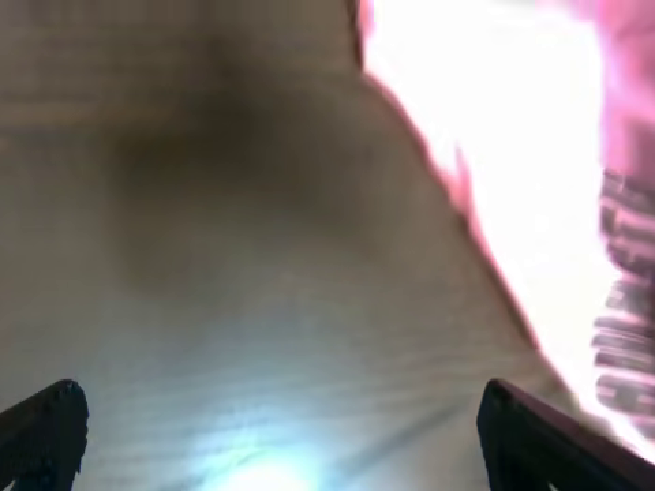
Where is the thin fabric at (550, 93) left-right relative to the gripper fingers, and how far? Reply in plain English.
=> The side-to-side move that centers the gripper on the thin fabric at (550, 93) is 16.6 cm right.
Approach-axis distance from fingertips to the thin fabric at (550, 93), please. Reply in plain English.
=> Depth-wise, along the approach, the thin fabric at (550, 93) lies in front of the fingers by 20.9 cm.
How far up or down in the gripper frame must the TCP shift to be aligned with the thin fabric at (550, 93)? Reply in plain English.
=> According to the wrist camera, the thin fabric at (550, 93) sits relative to the claw's center line at 3.9 cm up.
